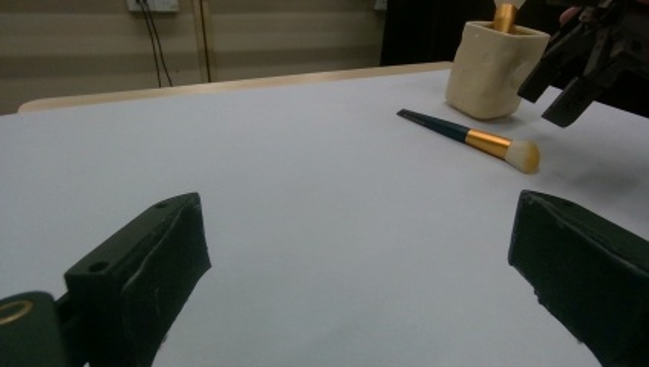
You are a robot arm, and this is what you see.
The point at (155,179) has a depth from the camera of 10.9 inches.
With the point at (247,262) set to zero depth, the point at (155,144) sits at 4.2 inches.
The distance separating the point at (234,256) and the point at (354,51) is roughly 67.5 inches.
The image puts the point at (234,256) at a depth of 8.6 inches.
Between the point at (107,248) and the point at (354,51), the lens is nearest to the point at (107,248).
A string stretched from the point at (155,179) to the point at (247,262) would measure 4.8 inches.
